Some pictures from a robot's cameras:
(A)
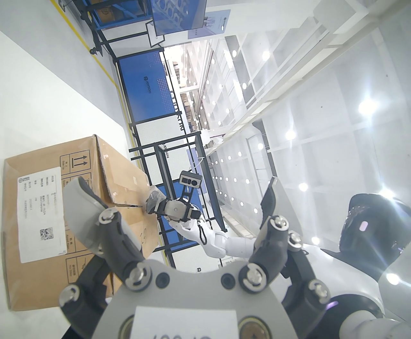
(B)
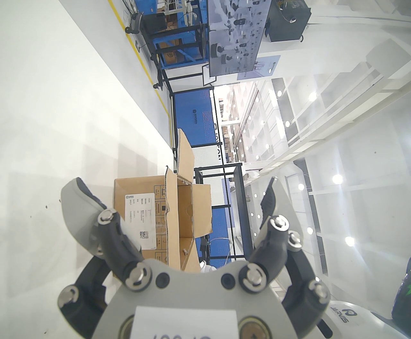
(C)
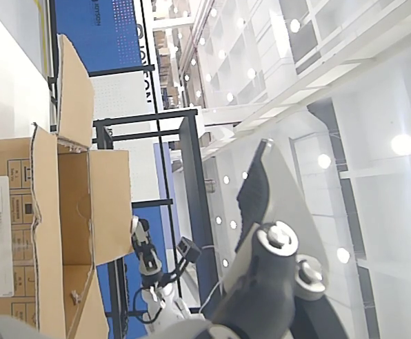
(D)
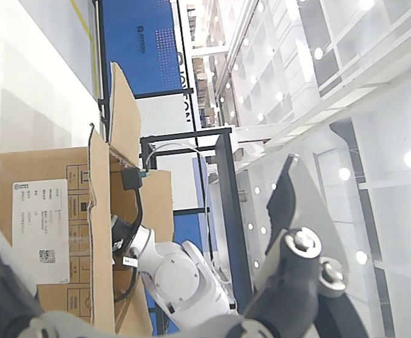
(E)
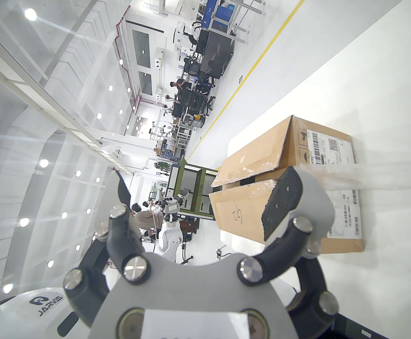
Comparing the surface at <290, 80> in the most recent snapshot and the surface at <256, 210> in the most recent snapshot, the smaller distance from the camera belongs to the surface at <256, 210> in the most recent snapshot.
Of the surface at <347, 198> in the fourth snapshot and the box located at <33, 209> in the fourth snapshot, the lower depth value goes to the box located at <33, 209> in the fourth snapshot.
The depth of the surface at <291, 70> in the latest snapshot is 4.7 feet.
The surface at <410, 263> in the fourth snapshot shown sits 15.4 feet from the camera.
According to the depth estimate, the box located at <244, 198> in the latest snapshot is 1.1 feet from the camera.
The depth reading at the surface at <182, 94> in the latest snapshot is 15.3 feet.
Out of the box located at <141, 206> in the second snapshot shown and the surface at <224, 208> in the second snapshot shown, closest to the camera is the box located at <141, 206> in the second snapshot shown.
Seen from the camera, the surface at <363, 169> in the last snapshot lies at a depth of 0.9 feet.
